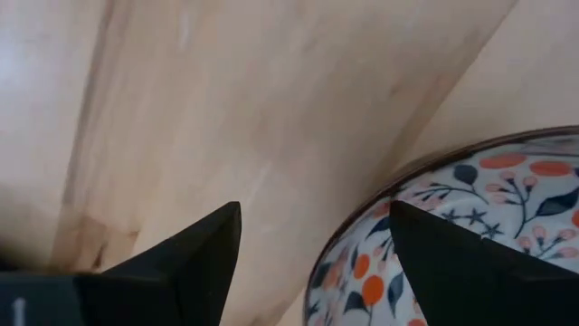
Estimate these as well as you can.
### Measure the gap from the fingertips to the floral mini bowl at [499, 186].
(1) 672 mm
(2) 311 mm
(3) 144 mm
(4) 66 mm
4

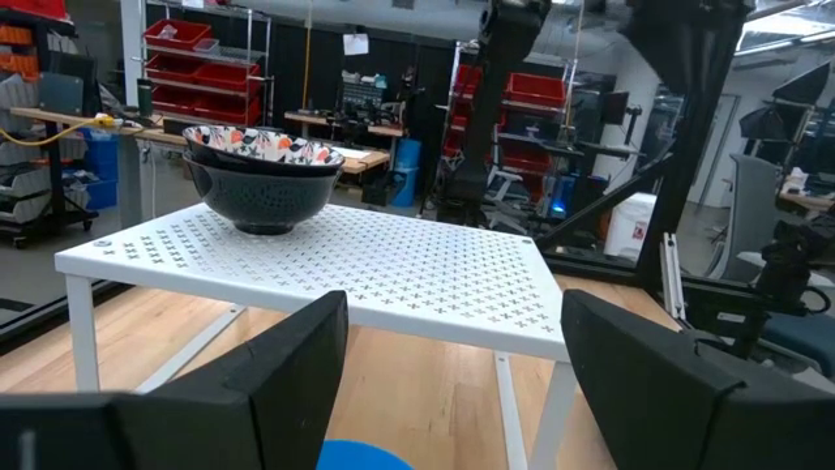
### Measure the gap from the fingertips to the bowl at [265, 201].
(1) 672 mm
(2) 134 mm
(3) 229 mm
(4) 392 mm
3

